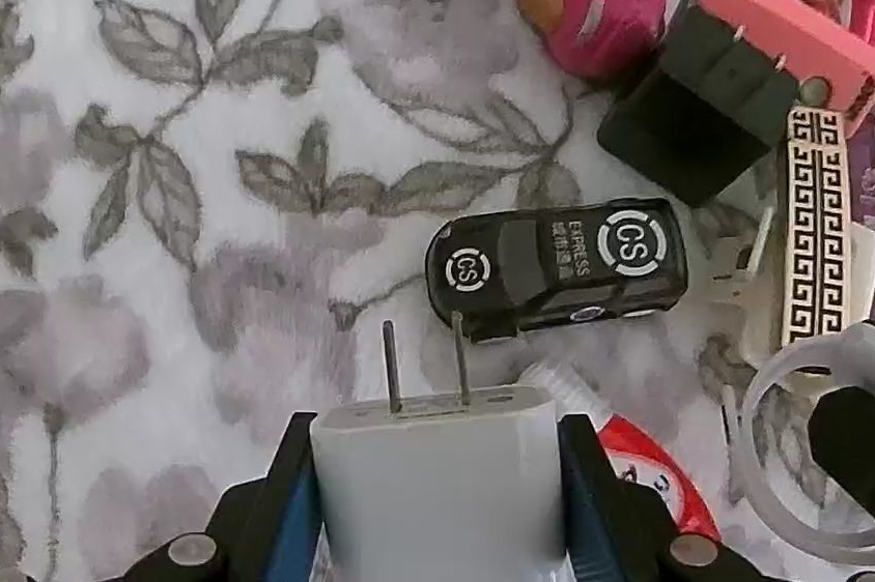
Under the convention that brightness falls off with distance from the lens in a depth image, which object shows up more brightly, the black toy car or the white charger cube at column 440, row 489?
the white charger cube
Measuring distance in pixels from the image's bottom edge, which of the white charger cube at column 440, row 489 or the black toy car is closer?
the white charger cube
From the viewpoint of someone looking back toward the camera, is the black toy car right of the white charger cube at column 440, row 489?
no
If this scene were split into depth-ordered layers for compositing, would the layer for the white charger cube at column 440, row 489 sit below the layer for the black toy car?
no
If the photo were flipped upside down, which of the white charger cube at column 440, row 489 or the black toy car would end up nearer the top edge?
the white charger cube
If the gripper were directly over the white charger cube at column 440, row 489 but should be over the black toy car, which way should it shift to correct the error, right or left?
right
